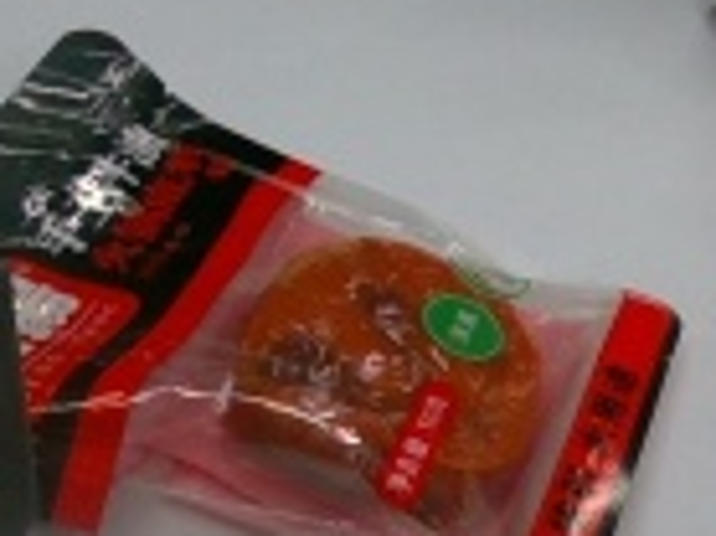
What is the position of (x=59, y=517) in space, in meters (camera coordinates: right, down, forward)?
(-0.052, 0.044, 0.196)

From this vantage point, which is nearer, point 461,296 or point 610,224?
point 461,296

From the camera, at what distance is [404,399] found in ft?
0.672

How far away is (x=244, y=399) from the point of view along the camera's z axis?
20.3 centimetres

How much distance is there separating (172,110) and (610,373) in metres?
0.121

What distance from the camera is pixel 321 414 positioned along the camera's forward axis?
20.1 centimetres

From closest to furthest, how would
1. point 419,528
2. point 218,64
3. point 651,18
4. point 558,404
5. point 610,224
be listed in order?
point 419,528
point 558,404
point 610,224
point 218,64
point 651,18

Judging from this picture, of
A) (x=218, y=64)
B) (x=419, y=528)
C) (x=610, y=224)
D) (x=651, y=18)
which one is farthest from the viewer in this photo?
(x=651, y=18)

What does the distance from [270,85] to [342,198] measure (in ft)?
0.167

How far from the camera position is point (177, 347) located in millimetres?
212

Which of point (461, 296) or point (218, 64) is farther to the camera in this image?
point (218, 64)

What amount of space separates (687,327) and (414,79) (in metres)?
0.102

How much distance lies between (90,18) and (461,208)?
0.114 m

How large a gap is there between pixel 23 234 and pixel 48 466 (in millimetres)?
60

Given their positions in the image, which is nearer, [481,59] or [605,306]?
[605,306]

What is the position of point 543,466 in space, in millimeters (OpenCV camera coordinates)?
(36, 38, 211)

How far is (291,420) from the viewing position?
0.657ft

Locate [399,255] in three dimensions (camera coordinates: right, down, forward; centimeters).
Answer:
(0.9, -0.2, 23.7)

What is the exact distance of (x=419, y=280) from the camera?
229 millimetres

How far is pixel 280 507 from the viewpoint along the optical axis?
202mm

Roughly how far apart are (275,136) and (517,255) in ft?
0.223

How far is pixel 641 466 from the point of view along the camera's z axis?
228 millimetres

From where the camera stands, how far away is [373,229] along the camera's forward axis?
254 mm
